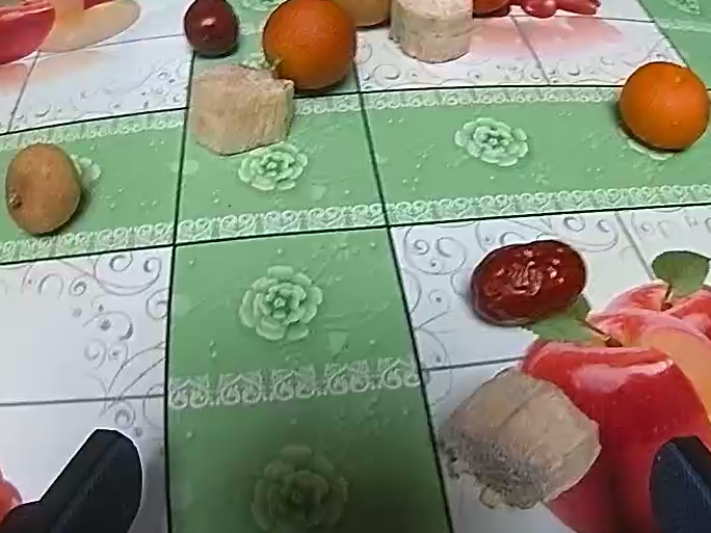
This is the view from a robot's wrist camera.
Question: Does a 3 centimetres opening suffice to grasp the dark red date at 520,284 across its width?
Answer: yes

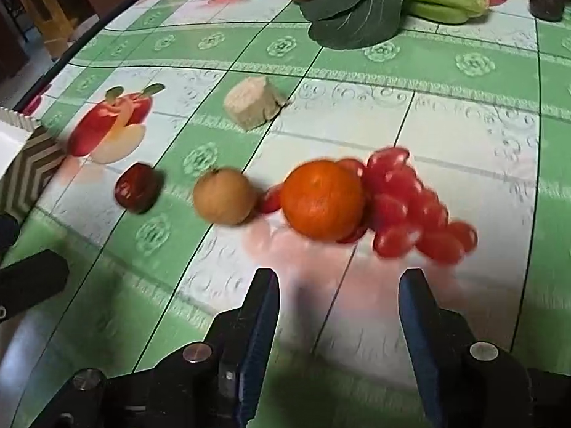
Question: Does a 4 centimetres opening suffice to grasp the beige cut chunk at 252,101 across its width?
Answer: yes

